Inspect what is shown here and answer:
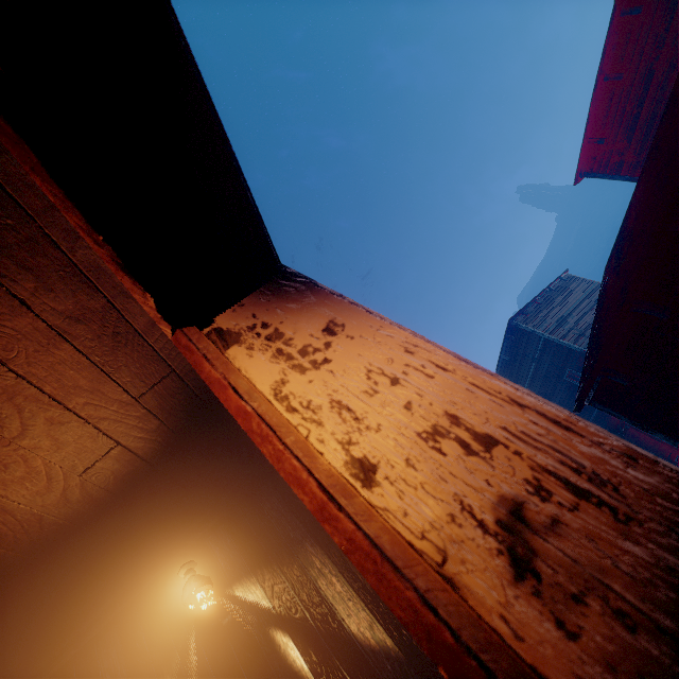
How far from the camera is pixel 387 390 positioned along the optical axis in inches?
20.4

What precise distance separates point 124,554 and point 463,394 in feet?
13.0

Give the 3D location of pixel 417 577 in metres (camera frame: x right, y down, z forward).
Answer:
(0.08, 0.24, 0.34)

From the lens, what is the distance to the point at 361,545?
38cm

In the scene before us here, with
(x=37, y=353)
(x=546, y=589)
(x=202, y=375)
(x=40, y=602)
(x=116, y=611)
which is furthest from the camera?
(x=116, y=611)

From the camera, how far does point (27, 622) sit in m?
2.80

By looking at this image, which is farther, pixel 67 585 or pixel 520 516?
pixel 67 585

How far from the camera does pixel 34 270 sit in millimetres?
1895

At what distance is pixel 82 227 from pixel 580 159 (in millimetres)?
15832

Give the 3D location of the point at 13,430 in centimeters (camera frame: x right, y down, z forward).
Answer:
(-207, 58, 215)

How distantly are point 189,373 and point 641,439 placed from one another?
24990 mm

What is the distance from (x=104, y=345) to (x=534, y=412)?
8.58 feet

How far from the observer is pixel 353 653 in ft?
8.79

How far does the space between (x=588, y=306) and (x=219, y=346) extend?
27155 mm

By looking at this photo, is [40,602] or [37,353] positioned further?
[40,602]

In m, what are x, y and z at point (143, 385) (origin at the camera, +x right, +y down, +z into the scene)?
(-1.50, 0.35, 2.60)

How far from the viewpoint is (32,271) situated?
1.89m

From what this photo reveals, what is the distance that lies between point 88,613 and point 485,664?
4.47m

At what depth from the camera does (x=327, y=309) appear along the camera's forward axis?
686 mm

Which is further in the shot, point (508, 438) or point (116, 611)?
point (116, 611)

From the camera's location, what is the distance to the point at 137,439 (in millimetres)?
2760

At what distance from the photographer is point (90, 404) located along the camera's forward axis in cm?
240

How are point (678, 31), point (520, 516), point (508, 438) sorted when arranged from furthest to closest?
point (678, 31), point (508, 438), point (520, 516)
